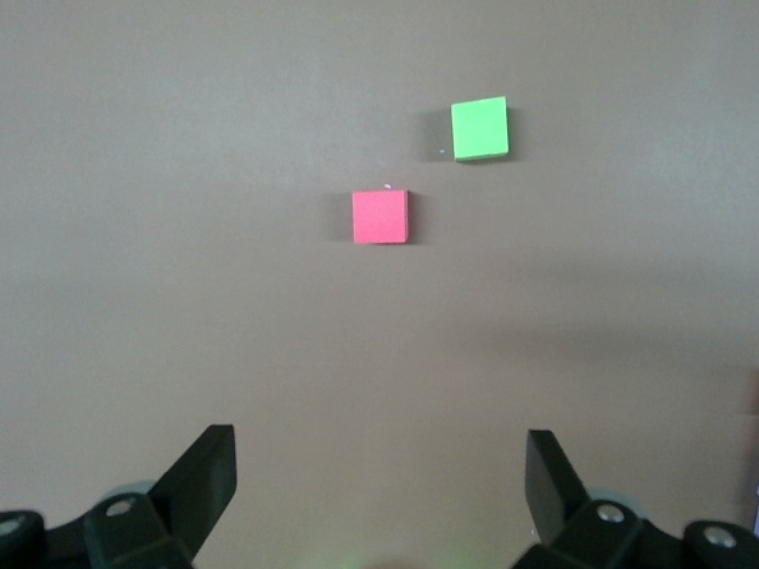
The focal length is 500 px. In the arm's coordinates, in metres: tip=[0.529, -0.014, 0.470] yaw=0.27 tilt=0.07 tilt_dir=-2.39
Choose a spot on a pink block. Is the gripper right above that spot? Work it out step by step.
Pink block: pixel (378, 211)
Where the gripper would land: (427, 271)
Offset right in the picture ≈ -0.052 m
Offset up in the picture ≈ 0.079 m
Picture right, in the arm's axes = (cos(yaw), sin(yaw)) = (cos(0.27), sin(0.27)) = (0.964, 0.267)
Picture up, in the arm's axes = (-sin(yaw), cos(yaw)) = (-0.267, 0.964)
Move = offset right * picture right + offset up * picture up = -0.052 * (0.964, 0.267) + 0.079 * (-0.267, 0.964) = (-0.071, 0.062) m
New position = tip + move = (0.529, -0.014) + (-0.071, 0.062) = (0.458, 0.048) m
Length of the move = sqrt((-0.071)^2 + 0.062^2) = 0.094 m
Lined up (within 0.02 m)? 0.094 >= 0.02, so no
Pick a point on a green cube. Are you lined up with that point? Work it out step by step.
Green cube: pixel (478, 120)
Where the gripper would land: (427, 271)
Offset right in the picture ≈ 0.062 m
Offset up in the picture ≈ 0.175 m
Picture right, in the arm's axes = (cos(yaw), sin(yaw)) = (cos(0.27), sin(0.27)) = (0.964, 0.267)
Picture up, in the arm's axes = (-sin(yaw), cos(yaw)) = (-0.267, 0.964)
Move = offset right * picture right + offset up * picture up = 0.062 * (0.964, 0.267) + 0.175 * (-0.267, 0.964) = (0.013, 0.185) m
New position = tip + move = (0.529, -0.014) + (0.013, 0.185) = (0.542, 0.171) m
Length of the move = sqrt(0.013^2 + 0.185^2) = 0.185 m
Lined up (within 0.02 m)? 0.185 >= 0.02, so no
